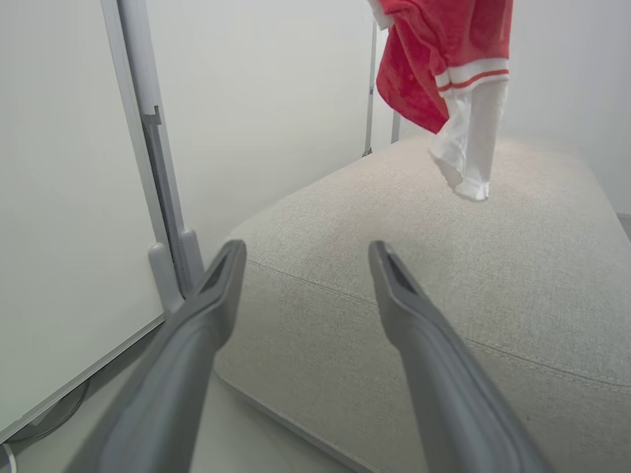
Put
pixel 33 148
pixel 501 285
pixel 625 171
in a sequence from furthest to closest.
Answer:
pixel 625 171 → pixel 33 148 → pixel 501 285

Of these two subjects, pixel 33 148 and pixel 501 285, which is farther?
pixel 33 148

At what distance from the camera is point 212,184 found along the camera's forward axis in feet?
2.475

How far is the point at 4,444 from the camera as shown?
0.519 m

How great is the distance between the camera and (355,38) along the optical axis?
47.13 inches

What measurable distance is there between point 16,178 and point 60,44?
20.1 cm

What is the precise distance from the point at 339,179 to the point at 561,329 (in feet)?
1.396

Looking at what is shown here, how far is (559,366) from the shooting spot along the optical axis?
260mm

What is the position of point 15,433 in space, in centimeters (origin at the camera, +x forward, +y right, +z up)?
(53.7, -52.1, -34.3)

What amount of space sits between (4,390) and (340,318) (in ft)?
1.754

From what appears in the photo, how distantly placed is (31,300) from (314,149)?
88.0 centimetres

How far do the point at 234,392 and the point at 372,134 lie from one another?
48.13 inches

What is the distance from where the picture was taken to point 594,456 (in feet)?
0.793

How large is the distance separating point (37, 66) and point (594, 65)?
1.373m

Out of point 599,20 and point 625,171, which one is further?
point 625,171

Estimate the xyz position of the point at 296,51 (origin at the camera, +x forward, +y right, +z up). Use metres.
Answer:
(0.906, -0.055, 0.535)

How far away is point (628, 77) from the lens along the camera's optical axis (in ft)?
2.946

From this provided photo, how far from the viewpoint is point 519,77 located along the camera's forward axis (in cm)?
103.9

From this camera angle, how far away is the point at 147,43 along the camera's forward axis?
543 mm

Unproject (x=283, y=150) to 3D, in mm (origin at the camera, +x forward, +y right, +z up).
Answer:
(967, -95, 261)

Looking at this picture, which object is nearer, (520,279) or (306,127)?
(520,279)

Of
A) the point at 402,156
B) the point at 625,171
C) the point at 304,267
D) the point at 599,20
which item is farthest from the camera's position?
the point at 625,171

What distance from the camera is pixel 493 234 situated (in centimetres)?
39.7
